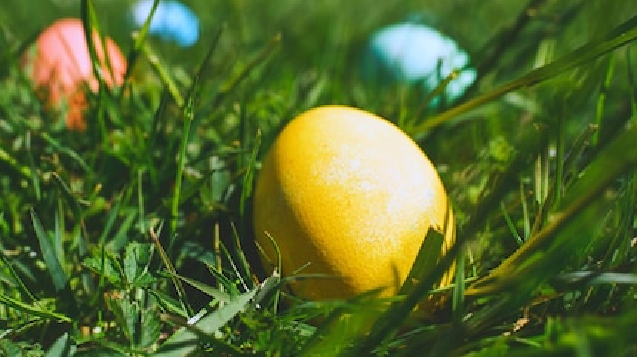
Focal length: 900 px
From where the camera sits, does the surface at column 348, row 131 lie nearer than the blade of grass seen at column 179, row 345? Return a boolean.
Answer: false
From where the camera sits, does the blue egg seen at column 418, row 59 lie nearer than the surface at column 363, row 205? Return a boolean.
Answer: false
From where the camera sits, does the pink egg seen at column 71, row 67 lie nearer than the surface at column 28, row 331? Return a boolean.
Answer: false
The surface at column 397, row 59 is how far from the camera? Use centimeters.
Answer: about 40.4 centimeters
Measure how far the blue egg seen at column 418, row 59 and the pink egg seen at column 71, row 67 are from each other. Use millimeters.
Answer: about 156 millimeters
